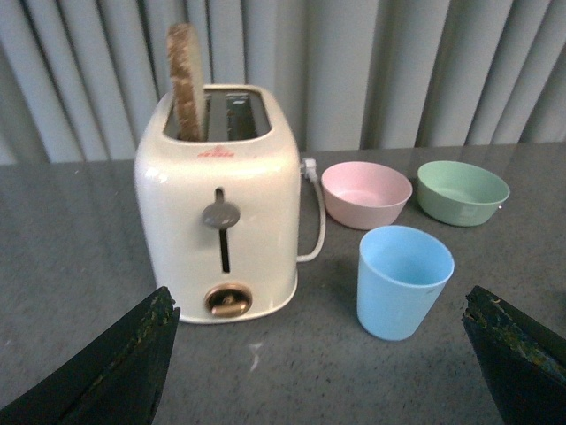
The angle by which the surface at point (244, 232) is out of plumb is 1 degree.
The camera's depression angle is 35 degrees.
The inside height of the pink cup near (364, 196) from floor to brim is 0.04 m.
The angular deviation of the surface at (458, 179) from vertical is 20 degrees.
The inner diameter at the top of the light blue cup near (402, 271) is 0.07 m.
